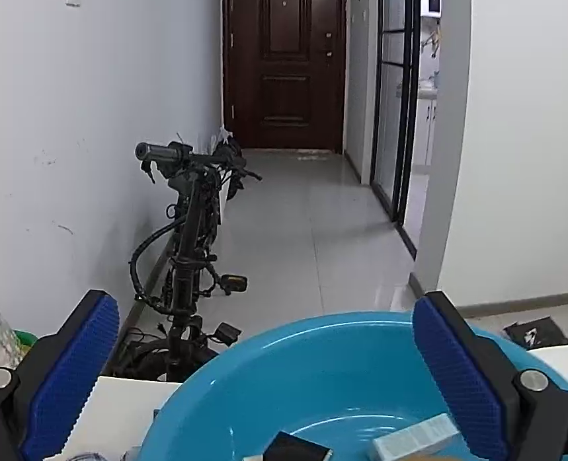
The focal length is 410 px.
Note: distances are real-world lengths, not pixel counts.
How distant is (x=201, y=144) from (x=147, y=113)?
4.177 feet

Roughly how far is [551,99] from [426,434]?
4.797 feet

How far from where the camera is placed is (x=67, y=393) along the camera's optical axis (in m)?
0.078

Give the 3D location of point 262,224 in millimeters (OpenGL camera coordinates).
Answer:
(-133, 39, -2572)

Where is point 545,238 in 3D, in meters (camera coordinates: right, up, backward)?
(1.147, -0.066, -1.519)

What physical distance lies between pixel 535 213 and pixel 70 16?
1.831 meters

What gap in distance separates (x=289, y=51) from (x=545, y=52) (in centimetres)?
285.5

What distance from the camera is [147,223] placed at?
1.798 m

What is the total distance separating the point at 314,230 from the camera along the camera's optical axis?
2501mm

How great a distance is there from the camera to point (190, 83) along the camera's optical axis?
8.079ft

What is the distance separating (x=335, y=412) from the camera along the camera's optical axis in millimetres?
367

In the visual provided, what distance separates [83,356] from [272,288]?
1.861 meters

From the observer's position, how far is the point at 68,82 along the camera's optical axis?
3.201 ft

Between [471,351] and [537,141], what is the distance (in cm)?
160.7

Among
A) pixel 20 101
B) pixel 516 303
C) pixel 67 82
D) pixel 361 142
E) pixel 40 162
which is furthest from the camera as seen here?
pixel 361 142

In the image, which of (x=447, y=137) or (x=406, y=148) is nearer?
(x=447, y=137)

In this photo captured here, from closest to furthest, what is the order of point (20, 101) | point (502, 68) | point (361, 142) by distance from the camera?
point (20, 101), point (502, 68), point (361, 142)

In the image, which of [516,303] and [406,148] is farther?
[406,148]

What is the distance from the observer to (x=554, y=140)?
1.328m

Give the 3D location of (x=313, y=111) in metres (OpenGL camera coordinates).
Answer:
(0.296, 1.180, -3.917)

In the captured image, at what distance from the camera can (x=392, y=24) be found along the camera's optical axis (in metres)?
2.411

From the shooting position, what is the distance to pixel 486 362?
0.262 ft

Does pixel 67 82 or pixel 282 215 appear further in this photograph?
pixel 282 215
